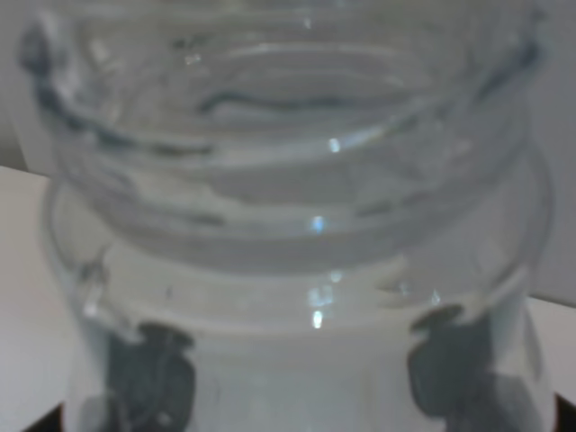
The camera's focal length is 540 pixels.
Which is the closer of the two, the point at 27,201 or the point at 574,379? Tell me briefly.
Looks like the point at 574,379.

What's the camera's distance to the point at 27,322 (inches)? Tell me briefly.
I'd say 10.5 in.

Depth estimate for the point at 40,372, please. Report lengths in inches. Tell me briefly.
9.6 in.

